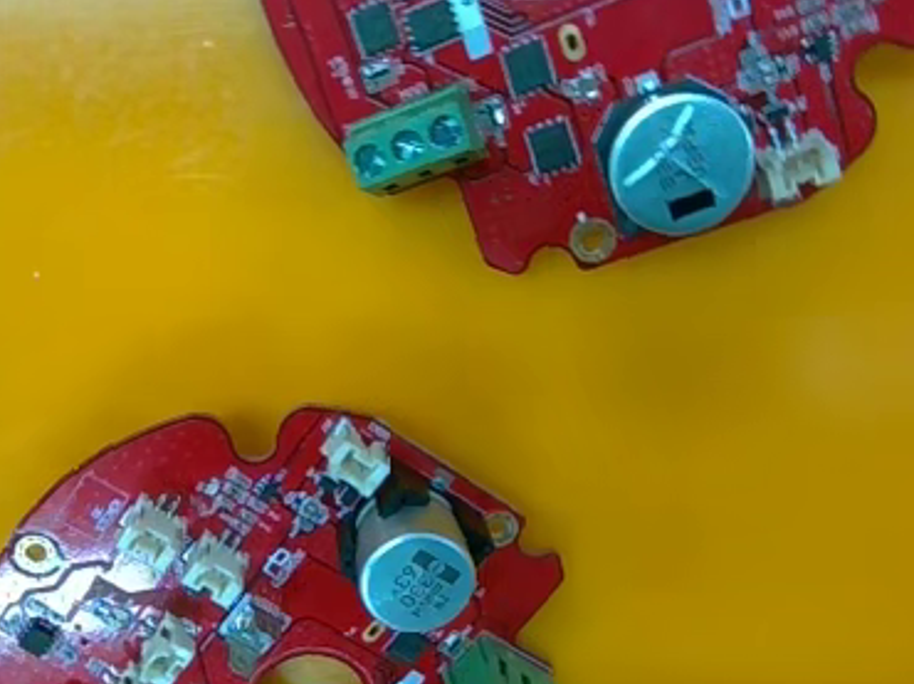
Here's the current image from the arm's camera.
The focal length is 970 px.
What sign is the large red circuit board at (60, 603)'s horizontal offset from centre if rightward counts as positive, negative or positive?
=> Negative
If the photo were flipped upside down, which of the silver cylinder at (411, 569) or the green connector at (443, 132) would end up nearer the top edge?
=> The silver cylinder
